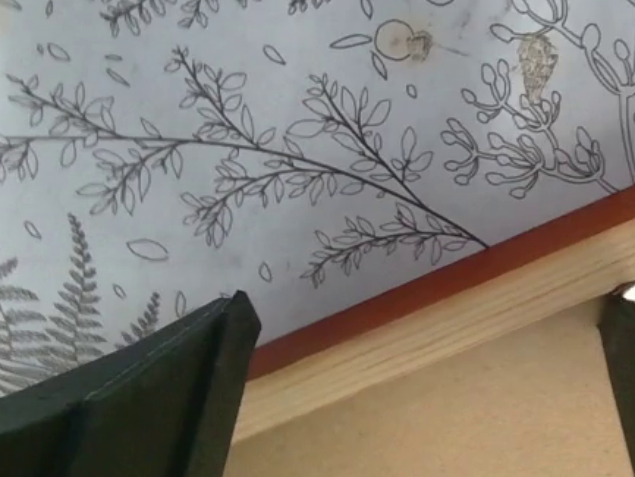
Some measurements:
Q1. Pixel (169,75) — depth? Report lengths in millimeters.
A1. ~153 mm

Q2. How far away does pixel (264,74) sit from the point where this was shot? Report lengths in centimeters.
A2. ~14.8 cm

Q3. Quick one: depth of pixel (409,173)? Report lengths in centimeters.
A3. ~14.9 cm

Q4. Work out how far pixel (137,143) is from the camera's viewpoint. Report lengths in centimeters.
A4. ~16.1 cm

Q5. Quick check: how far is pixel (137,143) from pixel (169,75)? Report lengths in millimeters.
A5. ~19 mm

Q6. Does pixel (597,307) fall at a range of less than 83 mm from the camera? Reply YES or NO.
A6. NO

